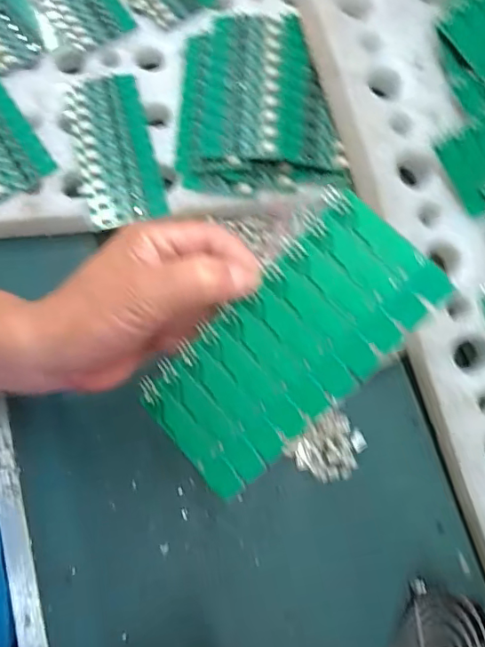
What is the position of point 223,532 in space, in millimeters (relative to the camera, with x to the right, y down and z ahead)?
(-18, 152, 391)

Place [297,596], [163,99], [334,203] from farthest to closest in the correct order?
[163,99] → [297,596] → [334,203]

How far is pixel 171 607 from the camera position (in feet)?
1.228

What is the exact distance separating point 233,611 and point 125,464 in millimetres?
125

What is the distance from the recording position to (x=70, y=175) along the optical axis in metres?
0.403

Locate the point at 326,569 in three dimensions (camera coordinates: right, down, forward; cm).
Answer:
(5.6, 17.5, 39.6)

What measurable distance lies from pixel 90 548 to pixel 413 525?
23.5cm

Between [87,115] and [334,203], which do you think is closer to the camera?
[334,203]

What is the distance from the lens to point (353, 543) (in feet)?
1.313

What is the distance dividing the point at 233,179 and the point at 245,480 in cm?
25.6

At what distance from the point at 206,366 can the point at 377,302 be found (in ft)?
0.269

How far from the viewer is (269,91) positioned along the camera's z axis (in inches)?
16.26

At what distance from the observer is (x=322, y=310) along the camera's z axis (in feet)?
0.772

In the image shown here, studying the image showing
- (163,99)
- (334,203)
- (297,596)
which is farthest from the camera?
(163,99)

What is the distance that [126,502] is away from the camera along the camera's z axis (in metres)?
0.387

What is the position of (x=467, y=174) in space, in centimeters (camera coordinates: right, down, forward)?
(15.7, -10.8, 38.7)

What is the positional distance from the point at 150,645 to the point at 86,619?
4.7 cm

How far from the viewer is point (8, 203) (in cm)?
39.0

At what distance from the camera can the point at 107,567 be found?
37.5 cm

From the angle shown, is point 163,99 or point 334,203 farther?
point 163,99

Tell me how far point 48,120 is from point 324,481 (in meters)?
0.368

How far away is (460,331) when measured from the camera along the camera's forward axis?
1.314 ft
